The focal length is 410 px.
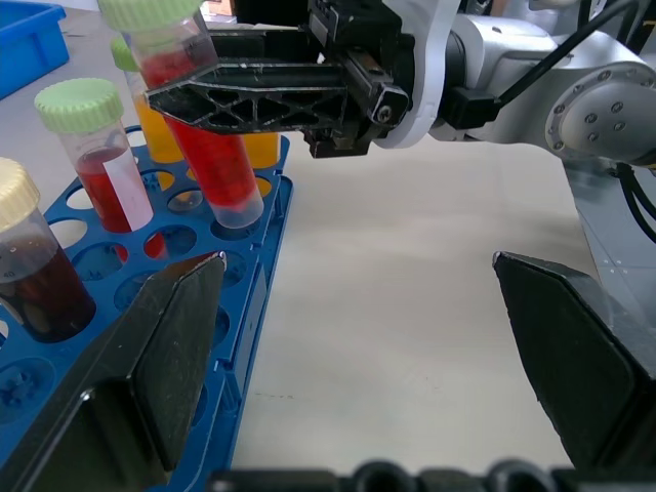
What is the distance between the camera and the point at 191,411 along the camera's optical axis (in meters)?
0.077

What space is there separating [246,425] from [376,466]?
0.160 meters

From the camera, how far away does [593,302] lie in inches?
2.75

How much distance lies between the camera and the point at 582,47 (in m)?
0.197

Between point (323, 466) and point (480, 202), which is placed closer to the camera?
point (323, 466)

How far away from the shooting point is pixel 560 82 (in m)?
0.193

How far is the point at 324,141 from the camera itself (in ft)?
0.594

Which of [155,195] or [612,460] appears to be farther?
[155,195]

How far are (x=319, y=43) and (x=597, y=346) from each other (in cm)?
15.8

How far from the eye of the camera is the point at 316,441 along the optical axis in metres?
0.186

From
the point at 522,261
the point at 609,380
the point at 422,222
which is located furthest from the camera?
the point at 422,222

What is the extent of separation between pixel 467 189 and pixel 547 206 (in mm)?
62

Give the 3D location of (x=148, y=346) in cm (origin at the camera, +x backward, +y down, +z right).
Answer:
(-6.2, 1.5, -2.7)

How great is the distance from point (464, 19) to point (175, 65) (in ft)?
0.419

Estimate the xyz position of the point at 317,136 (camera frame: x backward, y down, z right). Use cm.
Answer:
(-17.9, -4.9, -0.5)

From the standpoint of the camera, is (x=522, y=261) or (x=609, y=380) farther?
(x=522, y=261)

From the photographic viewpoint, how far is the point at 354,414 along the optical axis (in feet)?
0.641

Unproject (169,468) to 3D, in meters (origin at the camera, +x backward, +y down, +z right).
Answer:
(-0.070, 0.039, -0.027)

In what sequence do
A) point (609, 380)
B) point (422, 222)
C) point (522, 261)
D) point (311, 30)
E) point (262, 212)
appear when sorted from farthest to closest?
point (422, 222), point (262, 212), point (311, 30), point (522, 261), point (609, 380)

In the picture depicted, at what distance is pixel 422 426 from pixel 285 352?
0.079 meters

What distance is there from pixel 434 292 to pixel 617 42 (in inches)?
6.39

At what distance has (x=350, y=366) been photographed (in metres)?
0.214

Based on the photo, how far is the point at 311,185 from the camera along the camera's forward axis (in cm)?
33.0
